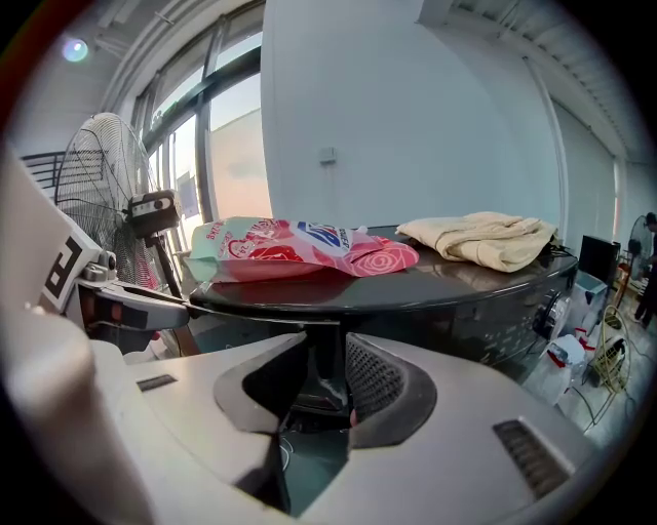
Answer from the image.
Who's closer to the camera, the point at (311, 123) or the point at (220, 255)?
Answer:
the point at (220, 255)
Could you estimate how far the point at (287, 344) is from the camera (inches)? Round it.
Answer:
3in
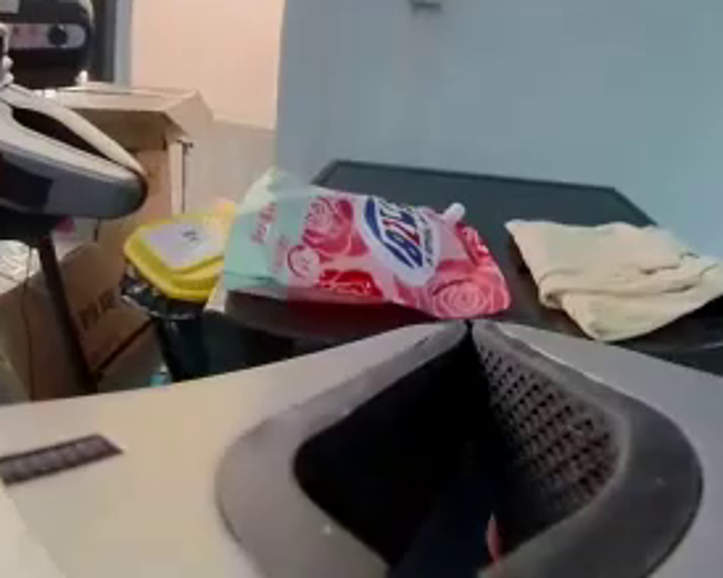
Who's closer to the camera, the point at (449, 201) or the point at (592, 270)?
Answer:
the point at (592, 270)
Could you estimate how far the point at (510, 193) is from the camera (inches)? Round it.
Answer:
27in
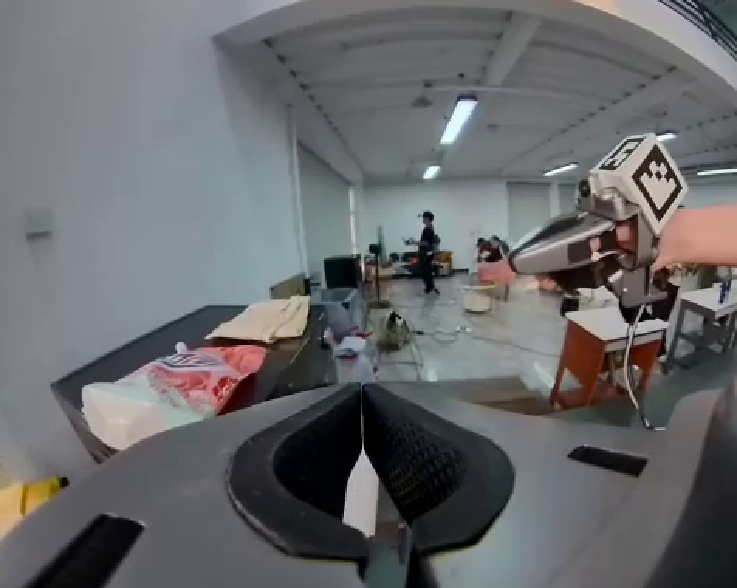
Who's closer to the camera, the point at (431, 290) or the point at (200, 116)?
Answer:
the point at (200, 116)
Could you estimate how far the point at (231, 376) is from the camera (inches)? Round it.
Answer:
13in
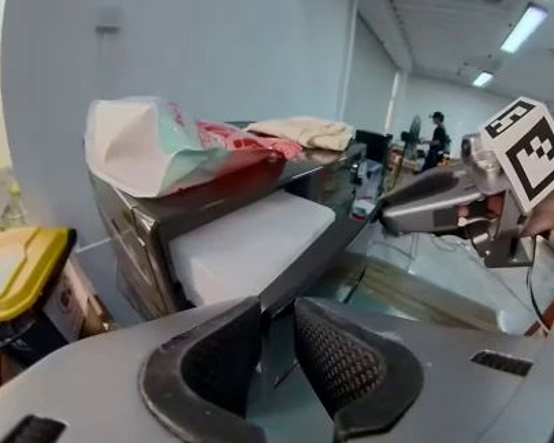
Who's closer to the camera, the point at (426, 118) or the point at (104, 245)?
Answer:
the point at (104, 245)
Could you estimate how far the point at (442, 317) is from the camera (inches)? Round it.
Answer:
49in
